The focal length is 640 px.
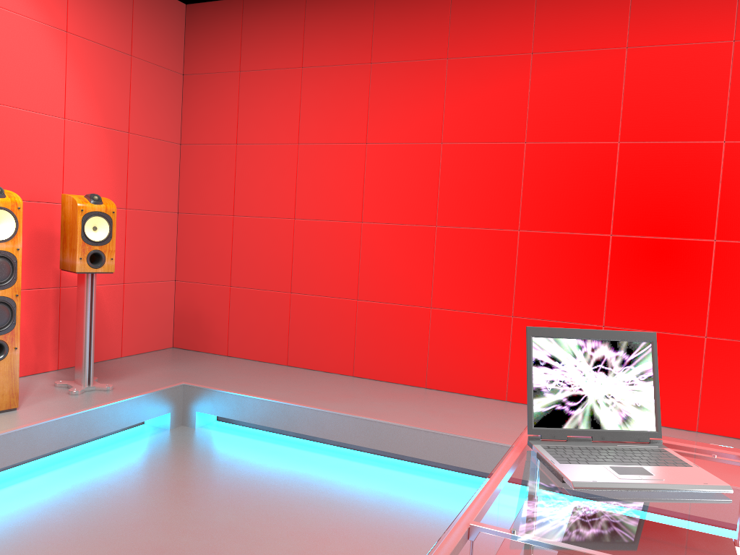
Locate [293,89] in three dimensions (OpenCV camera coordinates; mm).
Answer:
(-513, -1250, 4271)

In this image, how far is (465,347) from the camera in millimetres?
3844

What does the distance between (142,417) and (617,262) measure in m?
2.70

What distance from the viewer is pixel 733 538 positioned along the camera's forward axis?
3.65 ft

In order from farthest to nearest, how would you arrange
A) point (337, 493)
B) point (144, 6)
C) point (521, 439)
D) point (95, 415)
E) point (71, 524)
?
point (144, 6), point (95, 415), point (337, 493), point (71, 524), point (521, 439)

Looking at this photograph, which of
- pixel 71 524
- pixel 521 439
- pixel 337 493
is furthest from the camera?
pixel 337 493

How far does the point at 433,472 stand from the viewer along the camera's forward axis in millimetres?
3229

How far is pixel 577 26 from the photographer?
11.5 ft

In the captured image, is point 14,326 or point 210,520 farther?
point 14,326

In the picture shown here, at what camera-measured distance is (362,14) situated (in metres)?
4.04

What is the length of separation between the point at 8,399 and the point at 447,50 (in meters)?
3.00

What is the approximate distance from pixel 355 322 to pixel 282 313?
55 cm

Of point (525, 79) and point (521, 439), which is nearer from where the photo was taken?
point (521, 439)

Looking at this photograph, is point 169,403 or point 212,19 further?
point 212,19

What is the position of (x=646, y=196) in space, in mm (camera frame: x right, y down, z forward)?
(1467, -431, 3401)

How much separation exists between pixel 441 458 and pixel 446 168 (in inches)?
67.4

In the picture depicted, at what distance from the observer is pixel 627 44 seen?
341 cm

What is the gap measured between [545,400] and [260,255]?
313cm

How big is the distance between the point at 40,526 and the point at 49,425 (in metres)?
0.59

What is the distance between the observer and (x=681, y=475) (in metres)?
1.36

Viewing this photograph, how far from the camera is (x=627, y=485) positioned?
4.23 ft

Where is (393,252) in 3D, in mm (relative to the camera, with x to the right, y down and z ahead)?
(147, -156, 4014)

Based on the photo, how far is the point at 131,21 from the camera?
13.7 feet
